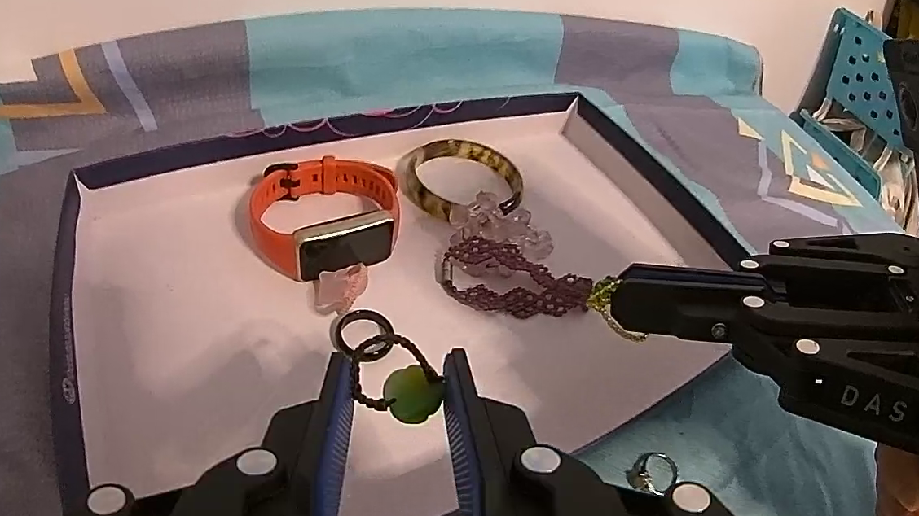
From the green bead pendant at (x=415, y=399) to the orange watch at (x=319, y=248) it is 9 cm.
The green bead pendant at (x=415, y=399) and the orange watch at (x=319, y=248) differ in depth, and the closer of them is the green bead pendant.
